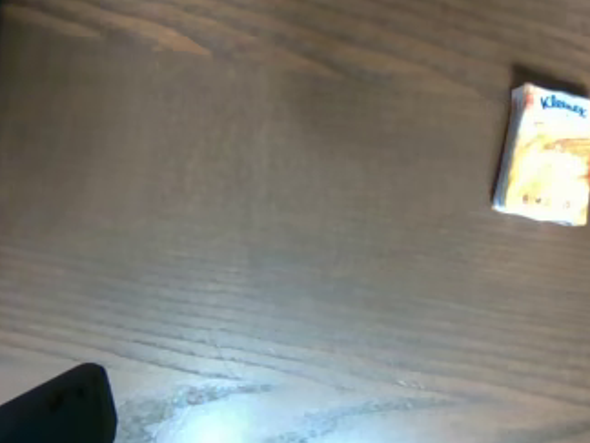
distance camera the point at column 410, row 185
A. 20 cm
B. 35 cm
C. 12 cm
B
From the camera, how far is the point at column 122, row 268?
A. 56 cm
B. 35 cm
C. 22 cm
B
The point at column 388, row 172 — depth?
A. 53 cm
B. 35 cm
B
